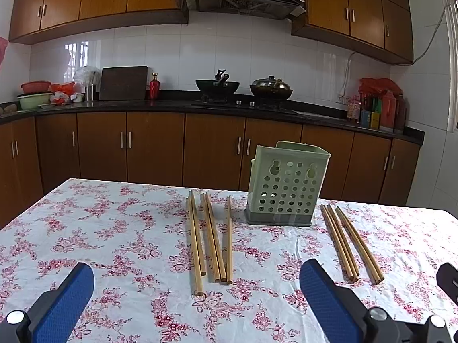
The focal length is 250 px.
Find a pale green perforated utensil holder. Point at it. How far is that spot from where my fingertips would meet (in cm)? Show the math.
Where the fingertips would meet: pixel (196, 257), depth ≈ 13.1 cm
Pale green perforated utensil holder: pixel (288, 173), depth ≈ 39.8 cm
Forward = object depth - fingertip depth = 39.8 - 13.1 = 26.7 cm
Right of the fingertips ≈ 15.4 cm
Down from the fingertips ≈ -6.7 cm
Total distance = √(forward² + right² + down²) = √(26.7² + 15.4² + (-6.7)²) = 31.5 cm
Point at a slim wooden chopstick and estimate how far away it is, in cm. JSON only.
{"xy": [210, 235], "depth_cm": 38.9}
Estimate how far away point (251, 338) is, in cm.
21.4
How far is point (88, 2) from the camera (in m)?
1.359
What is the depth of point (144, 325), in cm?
22.3
